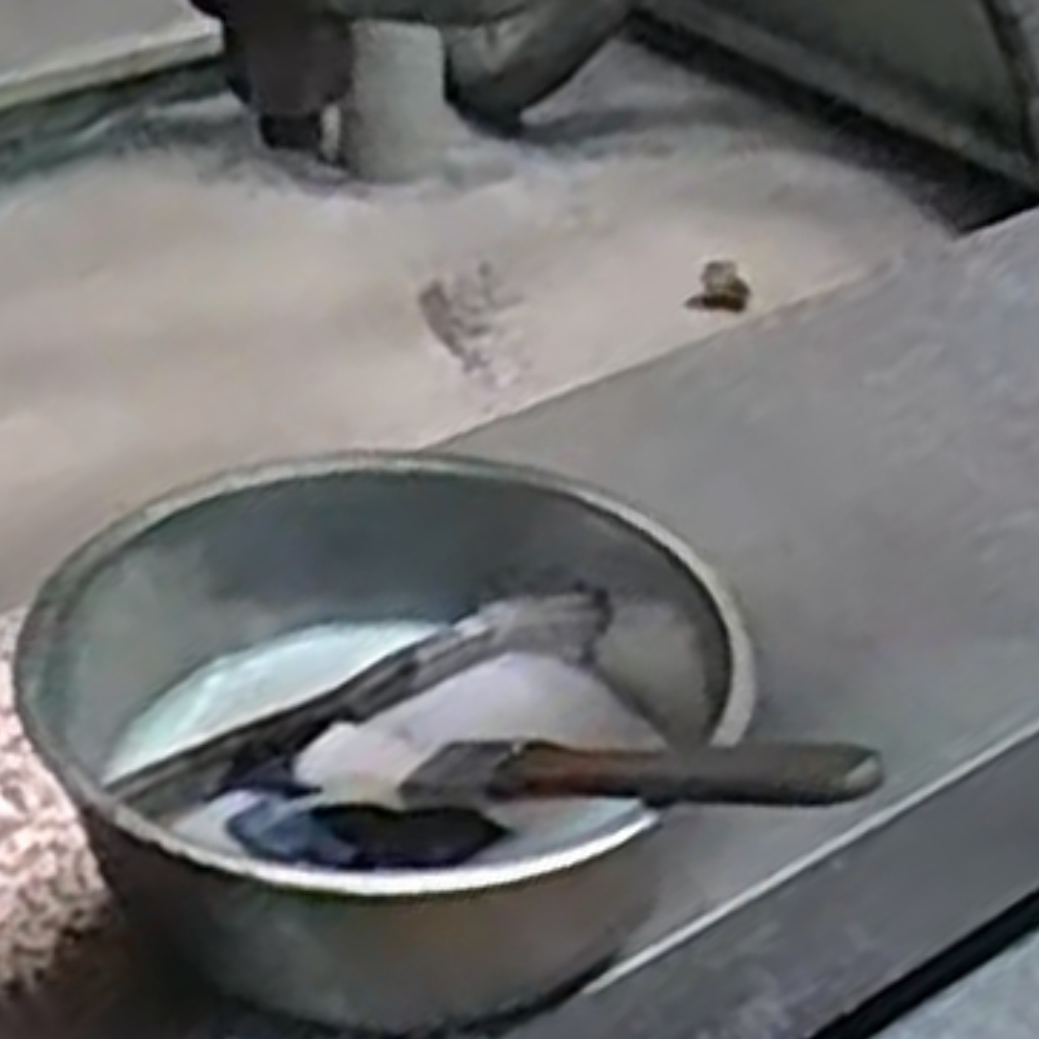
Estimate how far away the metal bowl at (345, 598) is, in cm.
62.8
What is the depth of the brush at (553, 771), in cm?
57.4
